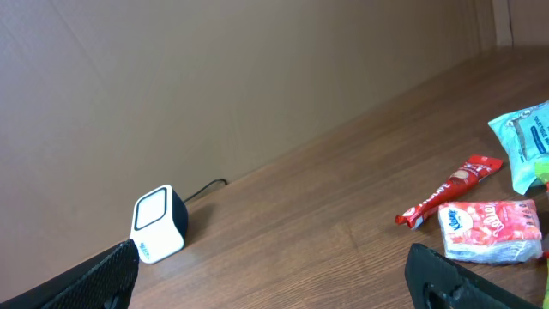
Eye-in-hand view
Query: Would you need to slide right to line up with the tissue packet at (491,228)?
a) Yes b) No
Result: a
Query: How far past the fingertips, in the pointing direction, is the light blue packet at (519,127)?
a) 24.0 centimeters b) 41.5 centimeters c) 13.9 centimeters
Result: a
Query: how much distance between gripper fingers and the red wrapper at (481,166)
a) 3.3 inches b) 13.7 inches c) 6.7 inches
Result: b
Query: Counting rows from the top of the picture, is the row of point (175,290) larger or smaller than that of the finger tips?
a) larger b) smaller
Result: a
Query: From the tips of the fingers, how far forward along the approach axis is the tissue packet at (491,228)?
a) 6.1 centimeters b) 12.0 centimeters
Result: b
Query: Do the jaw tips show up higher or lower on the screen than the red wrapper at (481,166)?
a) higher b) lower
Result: b
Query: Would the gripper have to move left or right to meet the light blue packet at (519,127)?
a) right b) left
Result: a
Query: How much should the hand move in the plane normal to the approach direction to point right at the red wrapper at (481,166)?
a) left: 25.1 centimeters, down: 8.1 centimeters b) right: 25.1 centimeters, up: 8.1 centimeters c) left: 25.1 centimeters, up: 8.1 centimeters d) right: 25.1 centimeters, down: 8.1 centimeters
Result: d
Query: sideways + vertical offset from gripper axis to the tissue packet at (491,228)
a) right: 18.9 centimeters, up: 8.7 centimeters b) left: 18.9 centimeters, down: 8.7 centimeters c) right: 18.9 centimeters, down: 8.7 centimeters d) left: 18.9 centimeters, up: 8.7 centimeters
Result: c
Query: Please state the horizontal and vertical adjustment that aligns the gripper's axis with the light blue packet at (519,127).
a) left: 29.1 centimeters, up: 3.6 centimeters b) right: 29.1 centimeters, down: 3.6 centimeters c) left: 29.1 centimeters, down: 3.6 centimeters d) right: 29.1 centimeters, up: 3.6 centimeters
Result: b
